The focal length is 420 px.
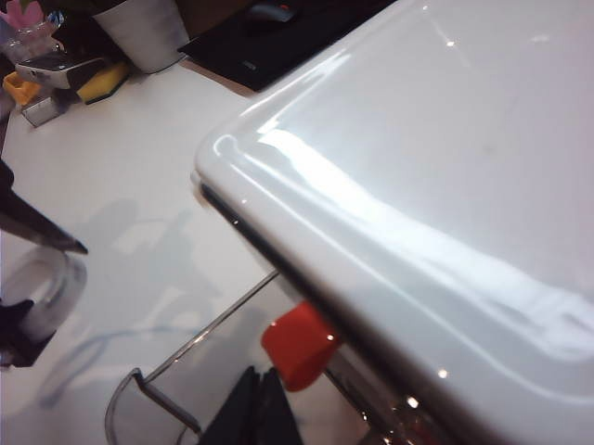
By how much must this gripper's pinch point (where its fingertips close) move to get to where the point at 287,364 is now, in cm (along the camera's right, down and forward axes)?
(0.5, 0.0, 1.3)

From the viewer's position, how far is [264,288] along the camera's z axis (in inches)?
12.18

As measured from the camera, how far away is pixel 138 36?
820 mm

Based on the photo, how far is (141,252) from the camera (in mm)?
407

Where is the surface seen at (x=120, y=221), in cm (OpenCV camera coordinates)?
(-20.2, 0.0, 47.0)

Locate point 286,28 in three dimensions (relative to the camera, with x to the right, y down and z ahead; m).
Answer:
(-0.025, -0.300, 0.658)

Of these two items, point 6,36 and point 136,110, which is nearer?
point 136,110

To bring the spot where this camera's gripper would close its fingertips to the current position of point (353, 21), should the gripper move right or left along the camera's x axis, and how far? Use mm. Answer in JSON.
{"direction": "right", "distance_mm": 80}

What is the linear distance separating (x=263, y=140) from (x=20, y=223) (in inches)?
6.37

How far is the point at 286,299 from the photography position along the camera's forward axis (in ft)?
0.968

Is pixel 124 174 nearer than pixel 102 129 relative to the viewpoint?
Yes

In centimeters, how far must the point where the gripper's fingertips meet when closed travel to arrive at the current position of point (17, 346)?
13.9

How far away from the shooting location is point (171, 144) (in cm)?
57.1

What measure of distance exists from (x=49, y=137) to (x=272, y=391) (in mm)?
899

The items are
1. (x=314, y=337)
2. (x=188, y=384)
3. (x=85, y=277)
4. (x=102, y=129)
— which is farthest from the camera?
(x=102, y=129)

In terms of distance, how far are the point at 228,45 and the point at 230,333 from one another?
0.564m

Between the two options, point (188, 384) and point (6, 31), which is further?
point (6, 31)

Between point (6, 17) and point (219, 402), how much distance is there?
73.27 inches

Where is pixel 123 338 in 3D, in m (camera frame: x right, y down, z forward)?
(-0.138, 0.091, 0.328)

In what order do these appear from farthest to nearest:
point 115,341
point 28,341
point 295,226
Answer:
point 115,341 > point 28,341 > point 295,226

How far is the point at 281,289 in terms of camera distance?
304 mm

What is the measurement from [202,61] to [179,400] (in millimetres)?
608

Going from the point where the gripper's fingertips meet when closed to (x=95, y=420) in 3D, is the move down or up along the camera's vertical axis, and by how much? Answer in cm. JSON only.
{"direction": "down", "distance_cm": 9.6}

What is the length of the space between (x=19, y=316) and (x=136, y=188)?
0.347 metres

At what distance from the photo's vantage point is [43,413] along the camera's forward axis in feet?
0.999

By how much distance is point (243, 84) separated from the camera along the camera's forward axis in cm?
61.5

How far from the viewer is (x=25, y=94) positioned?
3.573 ft
